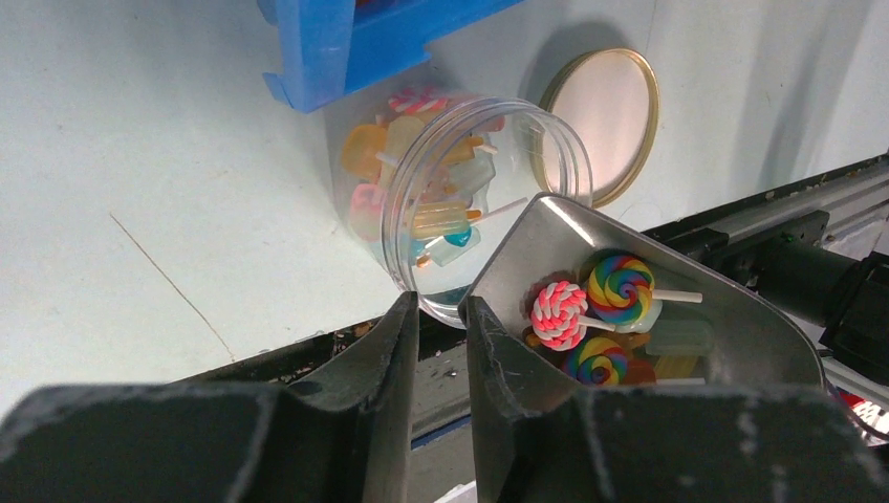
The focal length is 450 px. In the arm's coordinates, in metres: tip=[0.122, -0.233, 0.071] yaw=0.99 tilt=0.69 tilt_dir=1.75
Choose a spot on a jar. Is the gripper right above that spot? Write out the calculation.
Jar: pixel (430, 224)
Going straight down, the gripper lands at: (407, 277)
Error right in the picture ≈ 0.023 m
Error up in the picture ≈ 0.009 m
Picture right, in the arm's axes = (cos(yaw), sin(yaw)) = (cos(0.99), sin(0.99)) = (0.549, 0.836)
Picture up, in the arm's axes = (-sin(yaw), cos(yaw)) = (-0.836, 0.549)
Move = error right × picture right + error up × picture up = 0.023 × (0.549, 0.836) + 0.009 × (-0.836, 0.549) = (0.005, 0.024) m
New position = tip + move = (0.122, -0.233) + (0.005, 0.024) = (0.127, -0.209) m
Distance to move = √(0.005² + 0.024²) = 0.025 m
Lined up (within 0.02 m)? 0.025 ≥ 0.02, so no
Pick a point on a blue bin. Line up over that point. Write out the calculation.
Blue bin: pixel (368, 41)
Going straight down, the gripper lands at: (407, 277)
Error right in the picture ≈ -0.017 m
Error up in the picture ≈ 0.080 m
Picture right, in the arm's axes = (cos(yaw), sin(yaw)) = (cos(0.99), sin(0.99)) = (0.549, 0.836)
Picture up, in the arm's axes = (-sin(yaw), cos(yaw)) = (-0.836, 0.549)
Move = error right × picture right + error up × picture up = -0.017 × (0.549, 0.836) + 0.080 × (-0.836, 0.549) = (-0.076, 0.030) m
New position = tip + move = (0.122, -0.233) + (-0.076, 0.030) = (0.046, -0.203) m
Distance to move = √((-0.076)² + 0.030²) = 0.082 m
Lined up before moving (within 0.02 m)? 0.082 ≥ 0.02, so no
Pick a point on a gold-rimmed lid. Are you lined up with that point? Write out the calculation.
Gold-rimmed lid: pixel (603, 96)
Going straight down, the gripper lands at: (407, 277)
Error right in the picture ≈ 0.136 m
Error up in the picture ≈ 0.055 m
Picture right, in the arm's axes = (cos(yaw), sin(yaw)) = (cos(0.99), sin(0.99)) = (0.549, 0.836)
Picture up, in the arm's axes = (-sin(yaw), cos(yaw)) = (-0.836, 0.549)
Move = error right × picture right + error up × picture up = 0.136 × (0.549, 0.836) + 0.055 × (-0.836, 0.549) = (0.029, 0.144) m
New position = tip + move = (0.122, -0.233) + (0.029, 0.144) = (0.151, -0.089) m
Distance to move = √(0.029² + 0.144²) = 0.147 m
Lined up (within 0.02 m)? 0.147 ≥ 0.02, so no
